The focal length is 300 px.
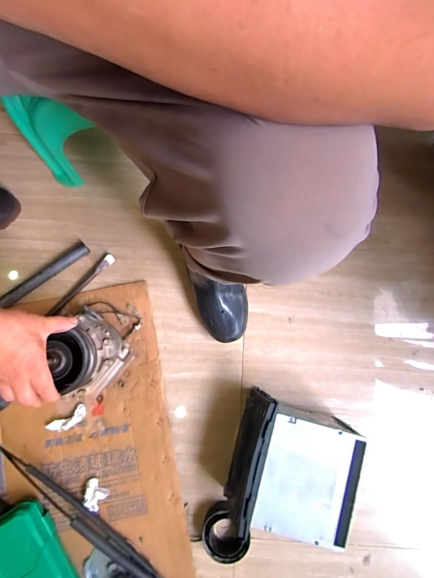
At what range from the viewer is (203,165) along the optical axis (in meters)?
0.159

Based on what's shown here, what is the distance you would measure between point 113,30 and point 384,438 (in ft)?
3.925

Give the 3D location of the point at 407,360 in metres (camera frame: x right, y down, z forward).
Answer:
(0.401, 0.152, 0.632)

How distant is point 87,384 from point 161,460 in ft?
0.718

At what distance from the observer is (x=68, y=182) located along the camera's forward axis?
0.662m

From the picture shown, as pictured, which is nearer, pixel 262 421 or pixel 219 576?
pixel 262 421

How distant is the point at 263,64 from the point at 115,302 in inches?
22.51

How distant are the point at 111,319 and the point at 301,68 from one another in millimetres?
587

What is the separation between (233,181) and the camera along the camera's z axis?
15.1 cm

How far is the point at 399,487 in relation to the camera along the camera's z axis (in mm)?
910

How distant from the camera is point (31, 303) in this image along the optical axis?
2.090 feet

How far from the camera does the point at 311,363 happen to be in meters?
0.615

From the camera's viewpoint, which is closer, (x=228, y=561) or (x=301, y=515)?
(x=301, y=515)

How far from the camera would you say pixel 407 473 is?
2.937 feet

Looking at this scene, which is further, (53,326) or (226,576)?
(226,576)

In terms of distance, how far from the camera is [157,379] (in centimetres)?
59.9

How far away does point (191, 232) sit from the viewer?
0.722 feet

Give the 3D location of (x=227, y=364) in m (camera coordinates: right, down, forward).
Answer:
(0.022, 0.157, 0.619)

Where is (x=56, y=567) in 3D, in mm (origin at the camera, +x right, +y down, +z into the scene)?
(-273, 474, 507)

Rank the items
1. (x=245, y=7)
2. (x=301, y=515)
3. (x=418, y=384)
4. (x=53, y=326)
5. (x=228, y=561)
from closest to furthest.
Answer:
1. (x=245, y=7)
2. (x=53, y=326)
3. (x=301, y=515)
4. (x=228, y=561)
5. (x=418, y=384)

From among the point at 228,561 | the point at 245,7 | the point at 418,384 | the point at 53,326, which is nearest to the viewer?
the point at 245,7

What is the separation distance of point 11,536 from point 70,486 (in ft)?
0.339

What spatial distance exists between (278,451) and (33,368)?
1.270ft
